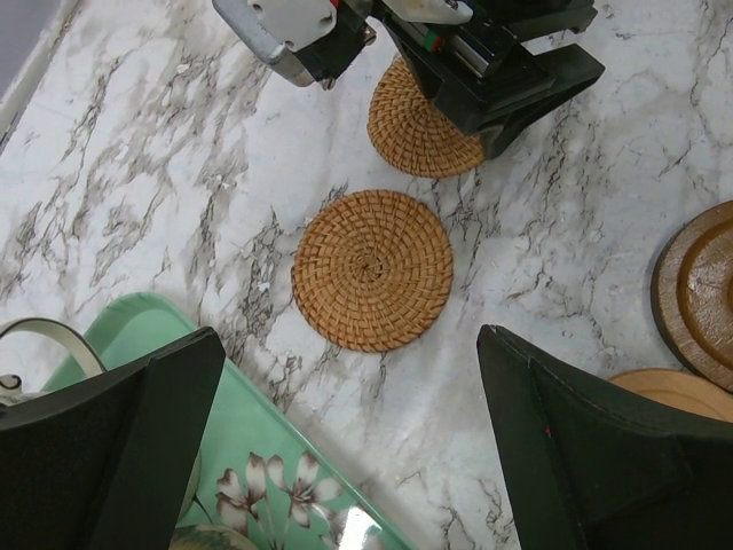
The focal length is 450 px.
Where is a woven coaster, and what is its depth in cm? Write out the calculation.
Position in the image: (372, 269)
Edges: (372, 190), (372, 351)
Span in the image = 351 − 190 = 161 px
Actual span ≈ 10.6 cm
Distance = focal length × actual span ÷ span in the image = 450 × 10.6 ÷ 161 = 29.6 cm
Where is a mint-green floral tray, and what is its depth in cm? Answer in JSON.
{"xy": [268, 487], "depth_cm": 28.5}
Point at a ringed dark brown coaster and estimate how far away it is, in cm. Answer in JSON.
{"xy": [693, 272], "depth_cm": 24.0}
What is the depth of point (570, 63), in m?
0.21
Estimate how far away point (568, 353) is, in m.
0.26
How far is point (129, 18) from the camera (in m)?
0.40
